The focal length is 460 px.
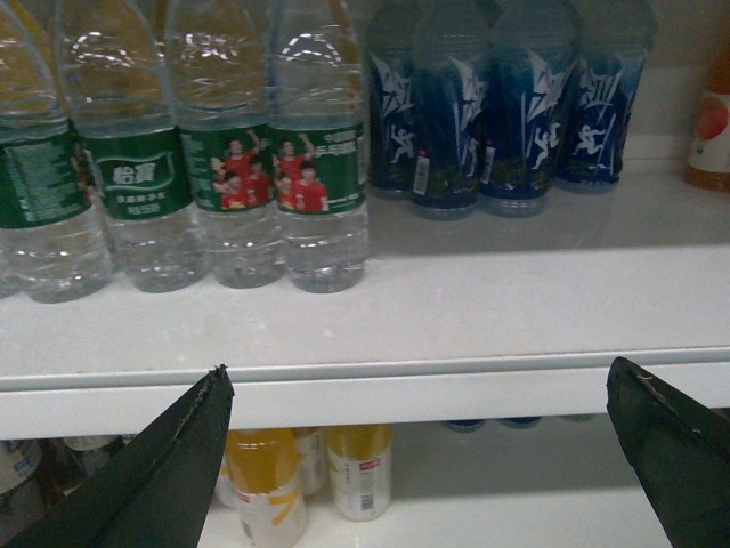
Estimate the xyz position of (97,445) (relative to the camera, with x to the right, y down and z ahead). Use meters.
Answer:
(-0.281, 0.161, 0.465)

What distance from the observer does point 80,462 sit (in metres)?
0.47

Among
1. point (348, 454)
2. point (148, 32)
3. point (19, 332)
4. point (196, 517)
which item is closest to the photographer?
point (196, 517)

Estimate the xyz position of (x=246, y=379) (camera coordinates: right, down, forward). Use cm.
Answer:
(-7.4, 5.4, 26.9)

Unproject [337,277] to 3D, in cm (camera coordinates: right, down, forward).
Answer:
(-2.6, -0.7, 33.3)

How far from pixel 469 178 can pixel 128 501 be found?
0.41 metres

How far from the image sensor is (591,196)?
497mm

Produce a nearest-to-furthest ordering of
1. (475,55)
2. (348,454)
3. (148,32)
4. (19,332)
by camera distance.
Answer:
(148,32), (19,332), (475,55), (348,454)

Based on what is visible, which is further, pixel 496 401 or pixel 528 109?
pixel 528 109

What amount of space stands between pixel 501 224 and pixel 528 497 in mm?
315

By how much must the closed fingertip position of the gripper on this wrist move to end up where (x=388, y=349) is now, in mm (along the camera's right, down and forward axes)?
(0, 15, 180)

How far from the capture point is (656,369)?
27.4 cm

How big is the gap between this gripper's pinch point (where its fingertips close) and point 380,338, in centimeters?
19.0

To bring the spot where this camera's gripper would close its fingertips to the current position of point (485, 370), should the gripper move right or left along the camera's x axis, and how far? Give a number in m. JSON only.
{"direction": "right", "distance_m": 0.058}

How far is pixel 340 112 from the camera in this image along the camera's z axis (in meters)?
0.28

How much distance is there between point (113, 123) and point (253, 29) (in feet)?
0.34

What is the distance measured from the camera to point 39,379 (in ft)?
0.86

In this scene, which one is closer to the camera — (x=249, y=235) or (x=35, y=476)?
(x=249, y=235)

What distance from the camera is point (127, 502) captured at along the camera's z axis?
2.50 inches

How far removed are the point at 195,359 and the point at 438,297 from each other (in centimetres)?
16.7

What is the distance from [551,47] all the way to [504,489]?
46.0cm

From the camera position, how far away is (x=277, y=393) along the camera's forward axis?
266 millimetres

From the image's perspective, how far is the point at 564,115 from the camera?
0.47 m

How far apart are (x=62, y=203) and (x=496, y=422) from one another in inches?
21.26

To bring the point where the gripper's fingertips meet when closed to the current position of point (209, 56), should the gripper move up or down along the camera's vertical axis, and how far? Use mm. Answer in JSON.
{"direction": "up", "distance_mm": 159}

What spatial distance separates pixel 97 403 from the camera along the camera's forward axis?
26.2 centimetres

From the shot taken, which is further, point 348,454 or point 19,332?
point 348,454
